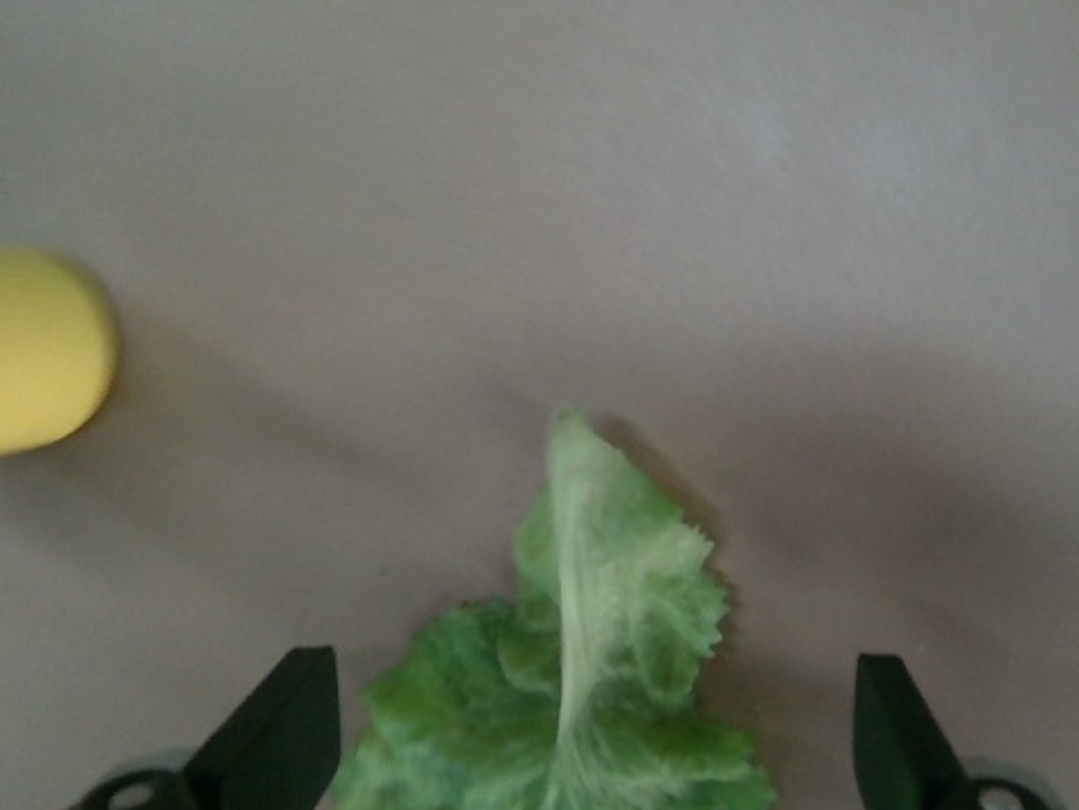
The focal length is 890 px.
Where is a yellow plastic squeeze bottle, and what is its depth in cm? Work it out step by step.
Pixel: (21, 325)
Edge pixels: (21, 249), (21, 450)
Size in pixels = 450 - 249 = 201 px
Real size ≈ 5.9 cm
Distance from the camera = focal length × real size / size in pixels = 890 × 5.9 / 201 = 26.1 cm
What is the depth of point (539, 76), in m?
0.234
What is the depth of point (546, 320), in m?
0.238
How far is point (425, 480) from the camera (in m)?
0.250
